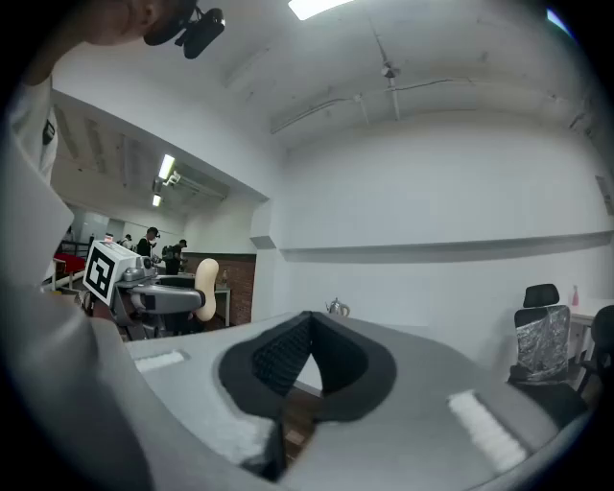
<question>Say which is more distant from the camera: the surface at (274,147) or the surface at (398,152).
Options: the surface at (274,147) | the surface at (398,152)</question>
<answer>the surface at (274,147)</answer>
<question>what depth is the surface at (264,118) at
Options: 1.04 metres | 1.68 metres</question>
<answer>1.68 metres</answer>
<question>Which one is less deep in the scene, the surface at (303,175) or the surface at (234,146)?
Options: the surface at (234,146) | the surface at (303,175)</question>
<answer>the surface at (234,146)</answer>
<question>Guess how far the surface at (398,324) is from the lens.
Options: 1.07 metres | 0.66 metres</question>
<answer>1.07 metres</answer>
